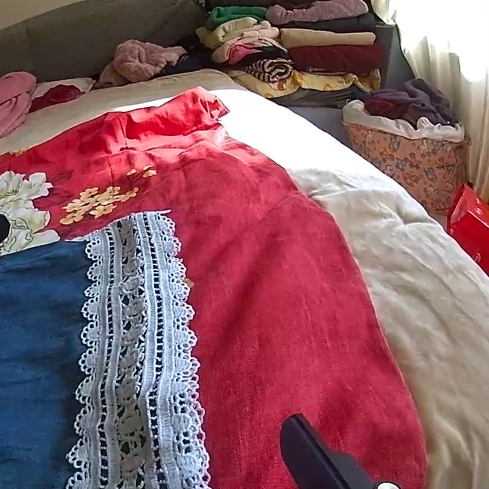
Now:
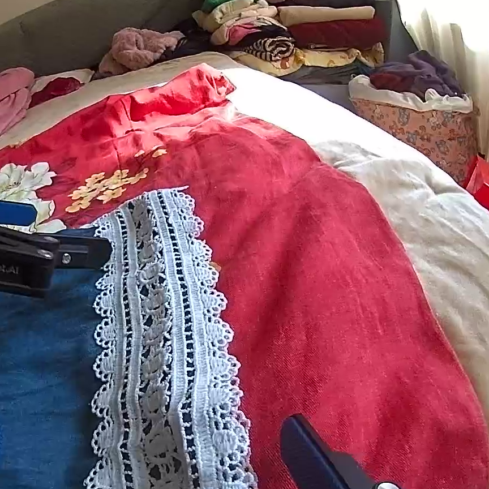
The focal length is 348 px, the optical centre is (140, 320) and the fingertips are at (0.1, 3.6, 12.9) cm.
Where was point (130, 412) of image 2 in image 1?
[107, 400]
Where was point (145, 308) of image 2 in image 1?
[125, 315]
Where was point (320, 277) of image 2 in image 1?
[277, 296]
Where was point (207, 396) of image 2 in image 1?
[170, 387]
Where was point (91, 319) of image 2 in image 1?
[79, 322]
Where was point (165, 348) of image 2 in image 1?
[139, 348]
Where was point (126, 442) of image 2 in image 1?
[103, 424]
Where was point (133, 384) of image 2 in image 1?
[111, 377]
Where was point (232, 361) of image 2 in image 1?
[194, 362]
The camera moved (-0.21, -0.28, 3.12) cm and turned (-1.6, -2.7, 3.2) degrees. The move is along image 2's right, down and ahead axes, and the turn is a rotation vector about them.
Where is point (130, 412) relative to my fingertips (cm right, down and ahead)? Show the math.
Match in image 1: (107, 400)
Lens distortion: too large to triangulate
Depth ≈ 13.9 cm
Right of the camera = (x − centre x) × depth / focal length = (130 − 140) × 13.9 / 348 = -0.4 cm
Down from the camera = (y − centre y) × depth / focal length = (412 − 320) × 13.9 / 348 = 3.7 cm
Offset = (right, down, depth) − fingertips = (-0.4, 3.7, 13.9) − (0.1, 3.6, 12.9) = (-0.5, 0.1, 1.0) cm
Between the fingers? maybe
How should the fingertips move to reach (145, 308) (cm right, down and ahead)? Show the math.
Match in image 1: (125, 315)
Lens distortion: small
Without the rotation = (125, 315) rotated by (1.6, 2.7, -3.2) degrees = (141, 306)
Shift in x = 141 − 145 = -4 px, too small to triangulate
Depth ≈ 17.4 cm
Right of the camera = (x − centre x) × depth / focal length = (145 − 140) × 17.4 / 348 = 0.2 cm
Down from the camera = (y − centre y) × depth / focal length = (308 − 320) × 17.4 / 348 = -0.6 cm
Offset = (right, down, depth) − fingertips = (0.2, -0.6, 17.4) − (0.1, 3.6, 12.9) = (0.1, -4.2, 4.5) cm
Between the fingers? no
